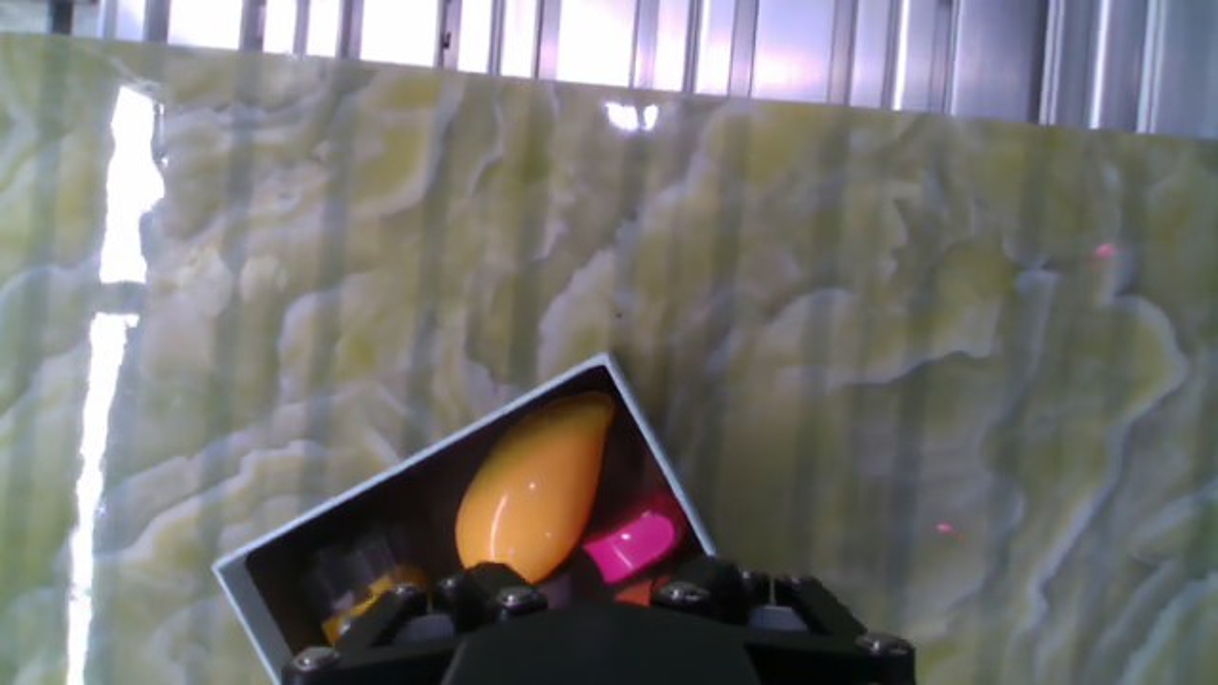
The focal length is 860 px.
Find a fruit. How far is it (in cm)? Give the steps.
Location: (533, 486)
Edge pixels: (481, 465), (593, 495)
Size in pixels = sqrt((593 - 481)^2 + (495 - 465)^2) = 116 px
True size: about 4.3 cm
Distance = focal length * true size / size in pixels = 860 * 4.3 / 116 = 31.9 cm
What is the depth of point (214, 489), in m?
0.349
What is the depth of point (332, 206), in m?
0.347
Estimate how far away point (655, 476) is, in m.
0.347
